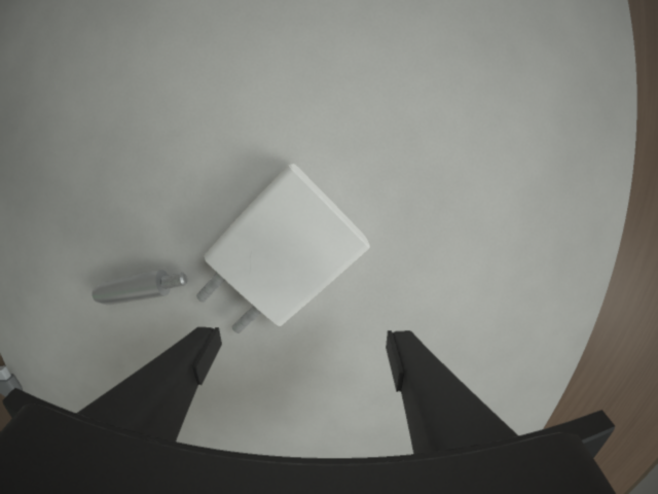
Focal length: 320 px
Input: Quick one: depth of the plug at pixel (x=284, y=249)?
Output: 4.1 in.
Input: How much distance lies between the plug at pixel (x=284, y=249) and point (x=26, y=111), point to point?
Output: 6.1 in.
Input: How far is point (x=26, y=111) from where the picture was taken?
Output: 3.8 in.
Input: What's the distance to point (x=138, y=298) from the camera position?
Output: 4.6 in.
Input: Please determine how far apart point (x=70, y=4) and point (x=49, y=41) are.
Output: 0.8 in.
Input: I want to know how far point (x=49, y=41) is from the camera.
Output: 3.5 in.
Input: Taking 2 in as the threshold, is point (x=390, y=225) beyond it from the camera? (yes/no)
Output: Yes.
